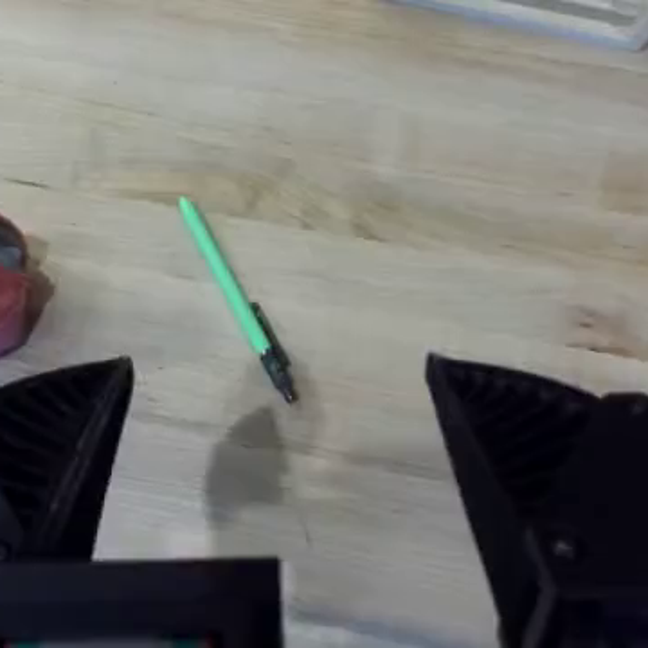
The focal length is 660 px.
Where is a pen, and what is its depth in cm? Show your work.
Position in the image: (234, 296)
Opposite edges: (180, 197), (296, 398)
Size in pixels = √((296 − 180)² + (398 − 197)²) = 232 px
True size ≈ 14.6 cm
Distance = focal length × true size ÷ size in pixels = 660 × 14.6 ÷ 232 = 41.5 cm
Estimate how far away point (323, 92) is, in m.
0.436
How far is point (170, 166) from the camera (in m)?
0.429
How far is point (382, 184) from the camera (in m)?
0.418
